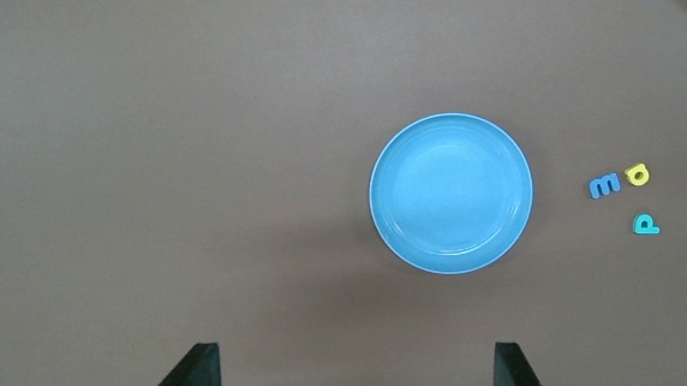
[INFO] estimated depth of the blue plate: 579mm.
[INFO] object width the blue plate: 197mm.
